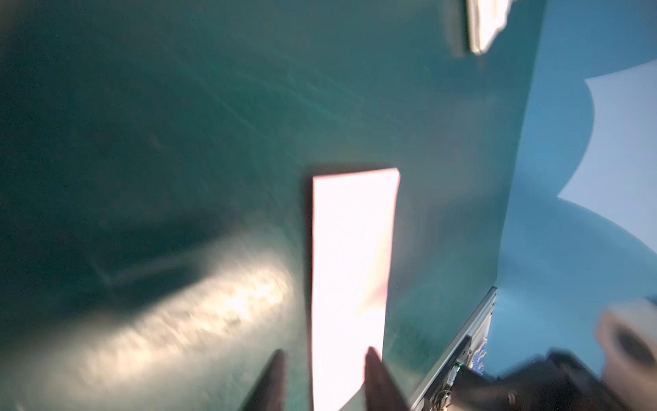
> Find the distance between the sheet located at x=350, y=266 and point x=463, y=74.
They're about 24.0 cm apart.
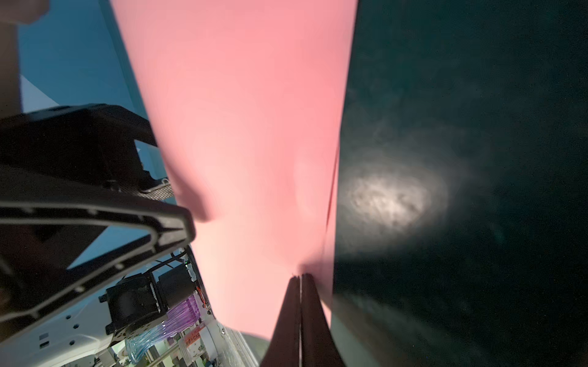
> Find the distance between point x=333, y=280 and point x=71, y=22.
They're about 71.7 cm apart.
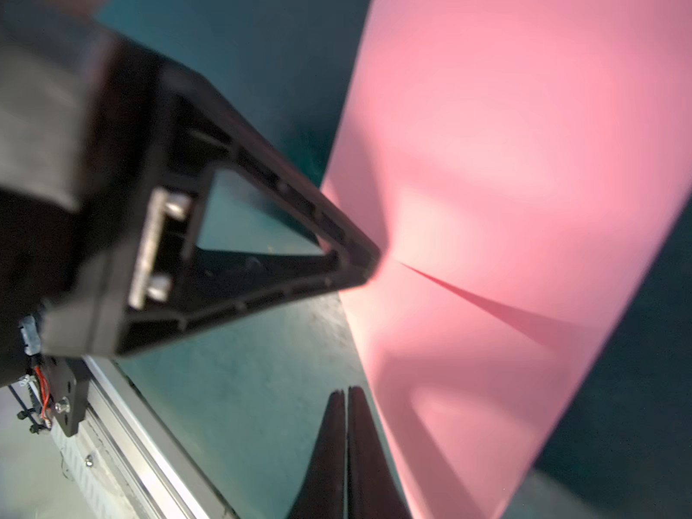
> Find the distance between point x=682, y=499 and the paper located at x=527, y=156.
They're about 9.2 cm apart.
